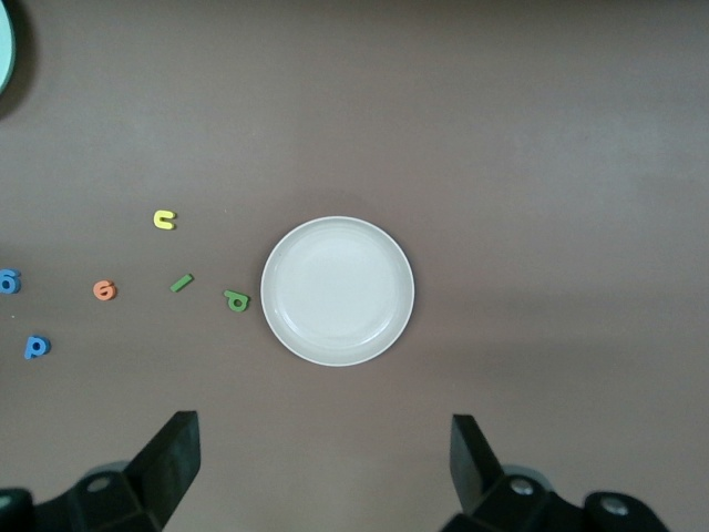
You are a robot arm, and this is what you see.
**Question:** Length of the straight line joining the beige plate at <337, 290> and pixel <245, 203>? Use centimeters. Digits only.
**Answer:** 16.7

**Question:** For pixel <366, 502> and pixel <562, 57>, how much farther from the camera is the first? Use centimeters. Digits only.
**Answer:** 8.8

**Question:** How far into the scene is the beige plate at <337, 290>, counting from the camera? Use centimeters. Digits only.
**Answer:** 57.7

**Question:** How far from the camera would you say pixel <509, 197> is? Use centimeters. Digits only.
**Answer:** 56.5

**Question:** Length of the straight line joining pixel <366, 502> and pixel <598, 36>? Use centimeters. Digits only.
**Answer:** 70.8

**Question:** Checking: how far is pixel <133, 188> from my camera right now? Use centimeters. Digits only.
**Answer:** 55.7

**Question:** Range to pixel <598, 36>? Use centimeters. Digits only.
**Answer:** 53.6

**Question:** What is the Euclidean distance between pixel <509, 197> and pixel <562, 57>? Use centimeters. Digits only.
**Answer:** 18.7

